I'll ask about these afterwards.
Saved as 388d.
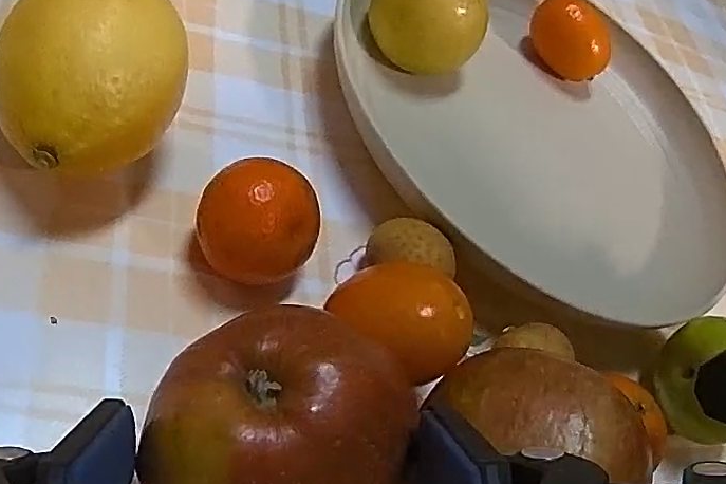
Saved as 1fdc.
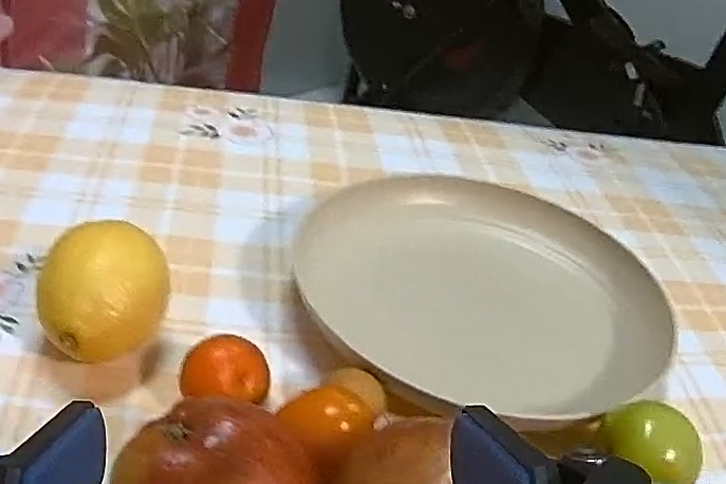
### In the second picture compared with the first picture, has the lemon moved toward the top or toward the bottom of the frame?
Toward the bottom

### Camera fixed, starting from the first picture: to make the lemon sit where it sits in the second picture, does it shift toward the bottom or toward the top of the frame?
Toward the bottom

